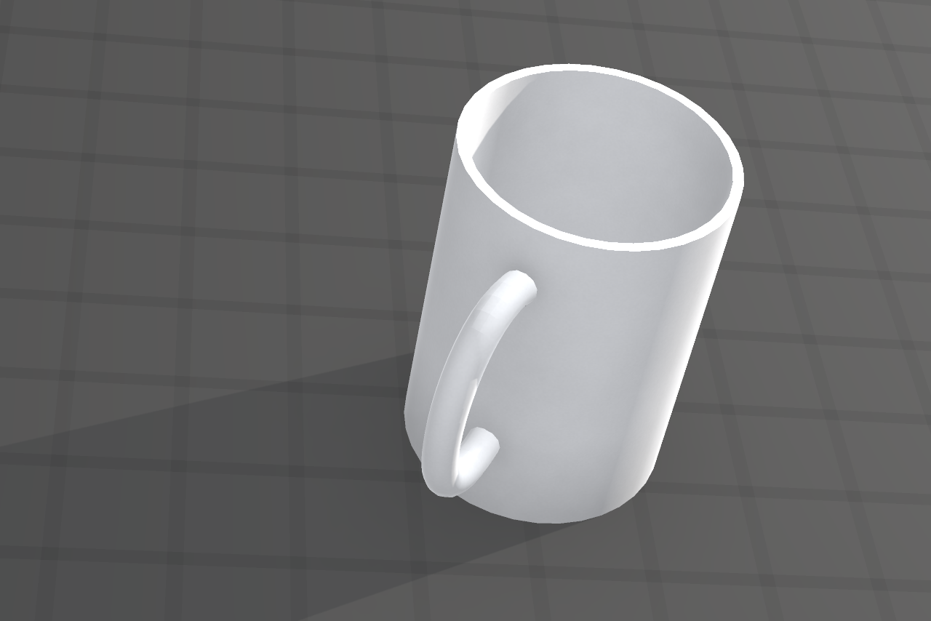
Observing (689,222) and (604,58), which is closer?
(689,222)

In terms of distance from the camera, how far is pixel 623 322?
52.0 centimetres

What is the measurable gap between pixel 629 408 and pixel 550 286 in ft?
0.176

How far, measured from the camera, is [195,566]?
544 millimetres

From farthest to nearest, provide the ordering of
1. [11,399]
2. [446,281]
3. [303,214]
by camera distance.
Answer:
[303,214] → [11,399] → [446,281]

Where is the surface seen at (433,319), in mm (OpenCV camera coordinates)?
(-9, 3, 556)

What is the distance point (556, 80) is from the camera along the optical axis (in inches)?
21.89

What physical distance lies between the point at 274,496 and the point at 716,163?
0.156m

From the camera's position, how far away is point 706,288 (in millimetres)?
536

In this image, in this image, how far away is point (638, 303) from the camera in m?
0.517

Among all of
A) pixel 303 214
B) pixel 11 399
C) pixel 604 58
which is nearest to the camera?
pixel 11 399

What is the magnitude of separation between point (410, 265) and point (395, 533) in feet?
0.373

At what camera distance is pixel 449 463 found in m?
0.517

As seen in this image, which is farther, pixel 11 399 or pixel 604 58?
pixel 604 58

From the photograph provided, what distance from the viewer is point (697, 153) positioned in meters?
0.554

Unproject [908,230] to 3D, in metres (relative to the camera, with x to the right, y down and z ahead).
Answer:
(0.156, -0.028, 0.699)

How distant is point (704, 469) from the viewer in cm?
60.0

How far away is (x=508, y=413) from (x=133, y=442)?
111 millimetres

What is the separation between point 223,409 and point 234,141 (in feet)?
0.412

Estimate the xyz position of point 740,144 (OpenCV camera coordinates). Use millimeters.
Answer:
(100, -60, 720)

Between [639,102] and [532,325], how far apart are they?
0.259 ft

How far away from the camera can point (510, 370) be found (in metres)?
0.536
